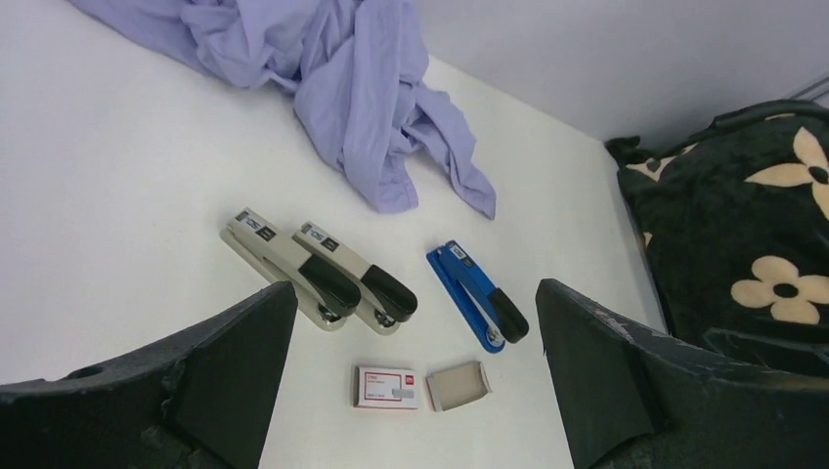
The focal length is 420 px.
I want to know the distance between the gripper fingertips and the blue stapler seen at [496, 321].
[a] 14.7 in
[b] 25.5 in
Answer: [a] 14.7 in
